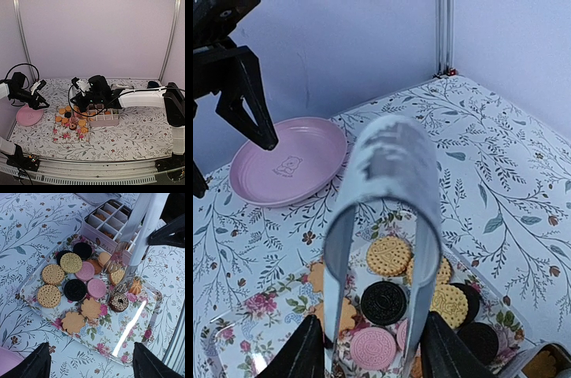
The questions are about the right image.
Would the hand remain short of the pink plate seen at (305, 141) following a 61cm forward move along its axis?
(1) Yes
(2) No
2
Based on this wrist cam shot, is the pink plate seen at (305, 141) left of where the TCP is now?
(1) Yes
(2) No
1
